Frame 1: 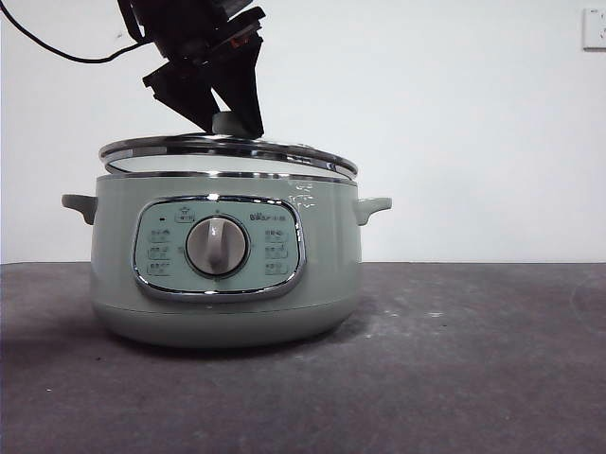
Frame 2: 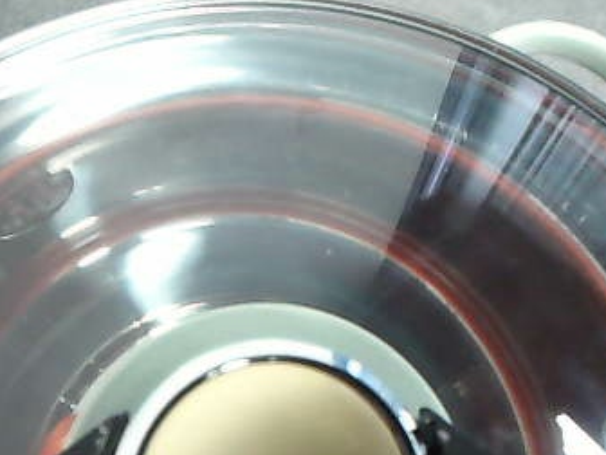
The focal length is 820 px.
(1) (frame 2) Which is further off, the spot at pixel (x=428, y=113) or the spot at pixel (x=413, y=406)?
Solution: The spot at pixel (x=428, y=113).
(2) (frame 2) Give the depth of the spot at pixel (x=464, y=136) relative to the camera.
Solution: Around 21.0 centimeters.
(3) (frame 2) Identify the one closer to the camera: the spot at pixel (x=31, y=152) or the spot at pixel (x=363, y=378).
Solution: The spot at pixel (x=363, y=378).
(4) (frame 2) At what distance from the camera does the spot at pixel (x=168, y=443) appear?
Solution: Around 10.4 centimeters.
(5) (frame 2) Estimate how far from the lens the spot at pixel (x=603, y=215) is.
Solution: Around 20.4 centimeters.
